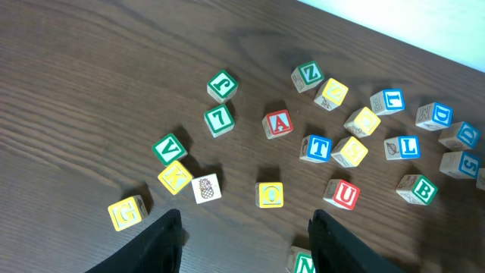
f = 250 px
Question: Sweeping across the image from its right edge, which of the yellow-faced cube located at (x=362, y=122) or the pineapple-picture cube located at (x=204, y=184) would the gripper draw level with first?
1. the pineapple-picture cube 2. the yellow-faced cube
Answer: 2.

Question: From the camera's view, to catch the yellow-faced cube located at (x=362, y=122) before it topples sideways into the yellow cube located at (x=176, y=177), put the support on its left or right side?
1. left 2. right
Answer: 1.

